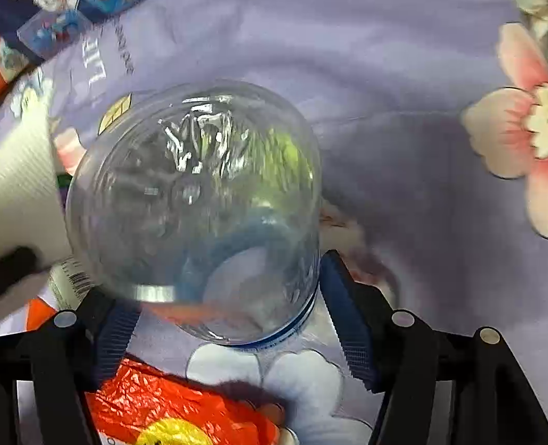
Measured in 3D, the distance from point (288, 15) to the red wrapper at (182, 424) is 37.9 cm.
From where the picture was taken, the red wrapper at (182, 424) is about 20.9 cm away.
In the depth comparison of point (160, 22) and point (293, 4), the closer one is point (293, 4).
